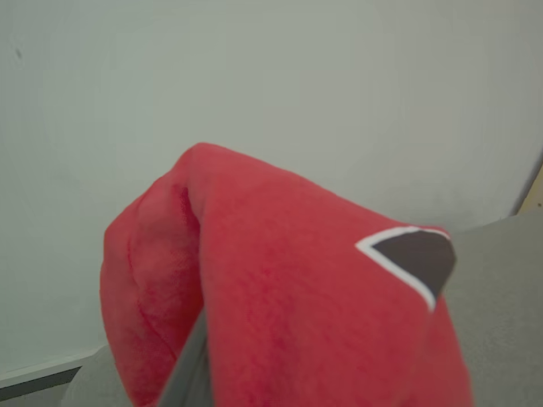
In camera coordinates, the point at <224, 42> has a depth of 392 millimetres.
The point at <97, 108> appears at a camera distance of 365 millimetres.
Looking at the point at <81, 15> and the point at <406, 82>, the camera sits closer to the point at <81, 15>.
